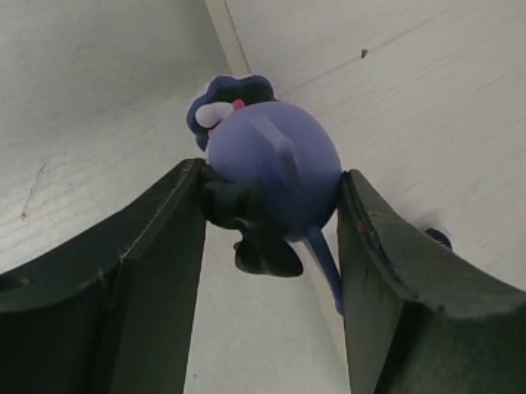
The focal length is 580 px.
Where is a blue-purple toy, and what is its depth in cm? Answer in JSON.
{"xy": [259, 138], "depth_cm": 13.5}
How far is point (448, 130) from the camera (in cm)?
21.6
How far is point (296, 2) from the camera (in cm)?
17.5
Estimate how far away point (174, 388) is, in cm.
10.7
